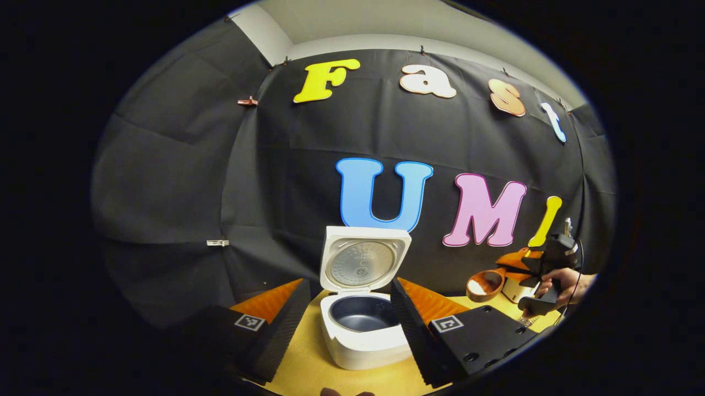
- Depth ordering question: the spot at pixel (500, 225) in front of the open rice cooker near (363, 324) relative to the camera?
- No.
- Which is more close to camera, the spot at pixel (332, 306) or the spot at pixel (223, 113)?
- The spot at pixel (332, 306), by the look of it.
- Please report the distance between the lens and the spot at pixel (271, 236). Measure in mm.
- Around 721 mm.
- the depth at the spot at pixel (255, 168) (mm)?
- Roughly 674 mm.
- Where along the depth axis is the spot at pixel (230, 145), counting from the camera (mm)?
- Depth: 577 mm.
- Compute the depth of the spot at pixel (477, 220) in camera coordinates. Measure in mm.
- It's about 530 mm away.
